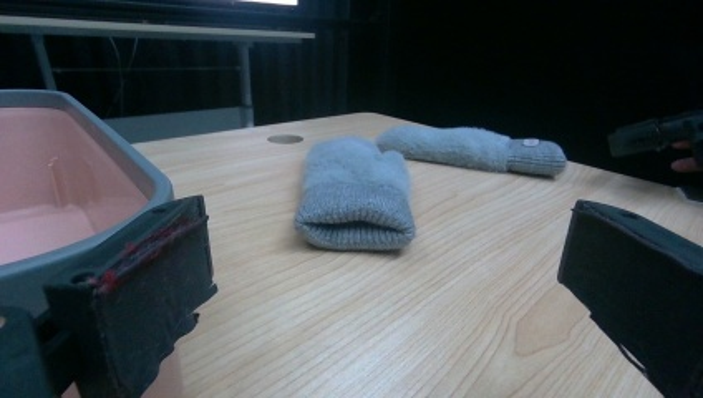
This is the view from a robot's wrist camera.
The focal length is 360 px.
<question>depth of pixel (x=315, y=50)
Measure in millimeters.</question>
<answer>2285 millimeters</answer>
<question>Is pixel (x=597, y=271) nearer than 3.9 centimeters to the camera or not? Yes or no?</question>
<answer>no</answer>
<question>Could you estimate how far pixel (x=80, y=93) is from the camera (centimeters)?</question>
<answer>160.2 centimeters</answer>
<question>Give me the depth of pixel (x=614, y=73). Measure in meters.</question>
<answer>0.560 meters</answer>
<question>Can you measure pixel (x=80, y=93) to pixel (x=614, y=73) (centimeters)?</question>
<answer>195.5 centimeters</answer>
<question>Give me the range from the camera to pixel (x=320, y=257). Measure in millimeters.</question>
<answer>240 millimeters</answer>
